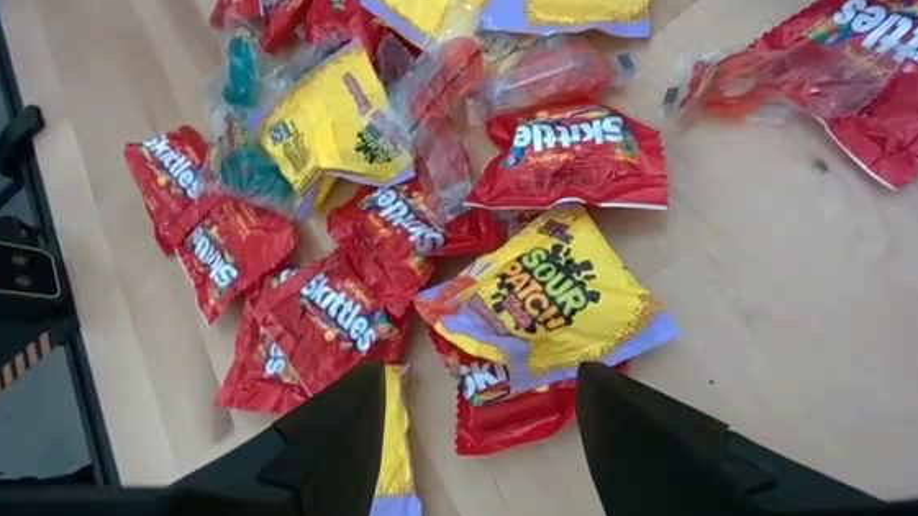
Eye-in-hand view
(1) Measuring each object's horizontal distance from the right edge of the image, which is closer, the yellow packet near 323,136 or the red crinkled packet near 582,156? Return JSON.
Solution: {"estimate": "the red crinkled packet"}
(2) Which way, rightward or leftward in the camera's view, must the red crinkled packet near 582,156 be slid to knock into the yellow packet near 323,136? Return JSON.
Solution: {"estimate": "leftward"}
